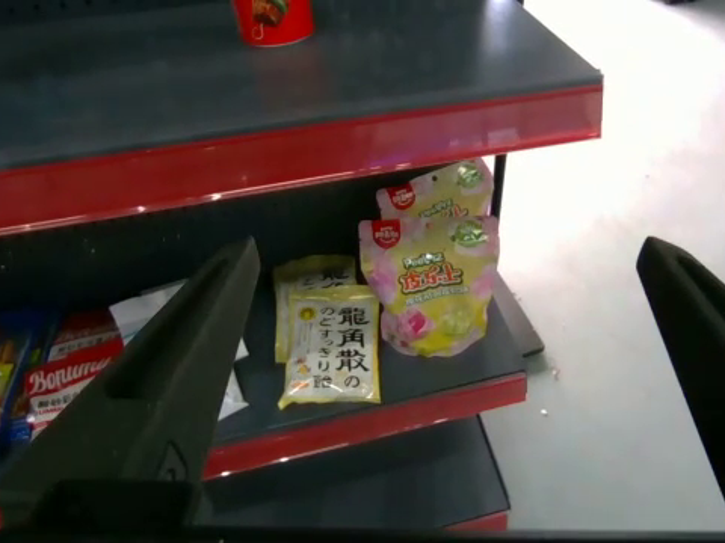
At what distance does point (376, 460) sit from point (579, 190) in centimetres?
129.0

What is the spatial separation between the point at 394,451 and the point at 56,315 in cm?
65.2

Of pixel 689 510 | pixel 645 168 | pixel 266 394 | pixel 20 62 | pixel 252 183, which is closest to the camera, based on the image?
pixel 252 183

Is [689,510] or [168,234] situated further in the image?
[689,510]

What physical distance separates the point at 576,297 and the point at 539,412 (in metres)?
0.42

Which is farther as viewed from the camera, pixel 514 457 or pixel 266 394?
pixel 514 457

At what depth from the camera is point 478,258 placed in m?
0.60

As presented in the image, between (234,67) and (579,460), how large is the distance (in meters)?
1.13

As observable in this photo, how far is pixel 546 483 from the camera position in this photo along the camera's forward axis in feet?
3.65

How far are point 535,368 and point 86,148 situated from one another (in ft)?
4.00

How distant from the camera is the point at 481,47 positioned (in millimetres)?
405

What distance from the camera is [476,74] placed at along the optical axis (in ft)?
1.21

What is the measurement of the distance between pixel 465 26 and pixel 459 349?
424 mm

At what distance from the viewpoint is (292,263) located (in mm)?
844

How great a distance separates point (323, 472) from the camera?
1.02 meters

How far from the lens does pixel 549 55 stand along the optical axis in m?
0.39

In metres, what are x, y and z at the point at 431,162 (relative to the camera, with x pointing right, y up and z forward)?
(0.050, 0.078, 0.356)

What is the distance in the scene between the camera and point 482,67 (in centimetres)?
37.7

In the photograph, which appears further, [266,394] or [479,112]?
[266,394]

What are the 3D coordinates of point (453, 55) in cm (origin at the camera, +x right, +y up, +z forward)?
(7.5, 17.5, 39.8)

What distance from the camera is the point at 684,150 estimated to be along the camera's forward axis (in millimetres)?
1891

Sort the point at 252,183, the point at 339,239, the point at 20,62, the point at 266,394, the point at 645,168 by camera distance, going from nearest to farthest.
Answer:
the point at 252,183 < the point at 20,62 < the point at 266,394 < the point at 339,239 < the point at 645,168

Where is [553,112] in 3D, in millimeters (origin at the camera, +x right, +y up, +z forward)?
(141, 117, 355)
